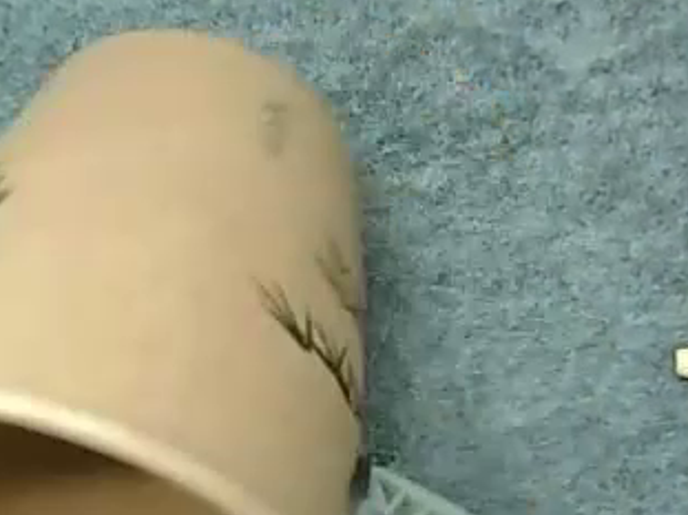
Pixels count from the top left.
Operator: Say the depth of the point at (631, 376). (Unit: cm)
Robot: About 18.6 cm from the camera.
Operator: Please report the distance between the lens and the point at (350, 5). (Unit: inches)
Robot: Estimated at 6.9 in.
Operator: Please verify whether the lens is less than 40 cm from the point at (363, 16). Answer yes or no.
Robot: Yes.
